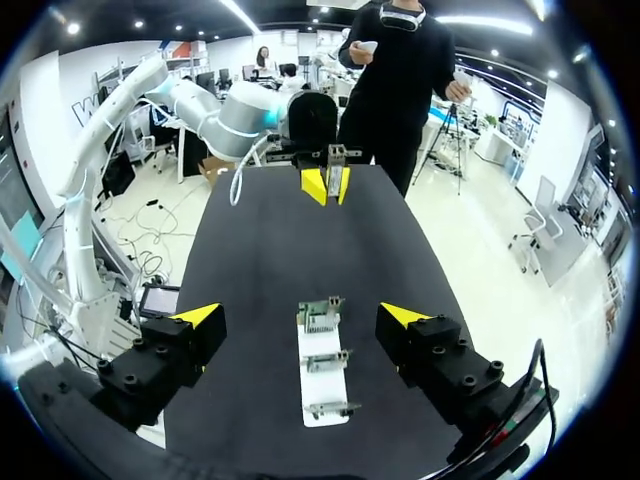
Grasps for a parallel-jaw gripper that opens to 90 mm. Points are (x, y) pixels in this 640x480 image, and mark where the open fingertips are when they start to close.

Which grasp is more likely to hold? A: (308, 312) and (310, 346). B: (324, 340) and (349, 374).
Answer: B

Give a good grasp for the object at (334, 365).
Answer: [[328, 345], [328, 371]]

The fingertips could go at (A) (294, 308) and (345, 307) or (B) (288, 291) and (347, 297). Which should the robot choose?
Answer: A

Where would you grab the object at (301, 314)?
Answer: [[290, 305], [350, 312]]

